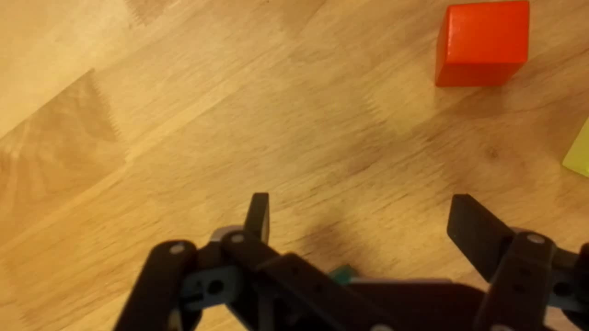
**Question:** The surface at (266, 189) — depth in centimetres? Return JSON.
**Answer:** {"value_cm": 20.3}

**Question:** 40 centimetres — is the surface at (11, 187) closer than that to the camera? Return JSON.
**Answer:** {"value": true}

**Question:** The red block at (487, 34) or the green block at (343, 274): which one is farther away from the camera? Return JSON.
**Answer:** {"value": "green block"}

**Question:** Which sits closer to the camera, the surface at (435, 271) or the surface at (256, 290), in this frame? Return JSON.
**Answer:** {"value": "surface at (256, 290)"}

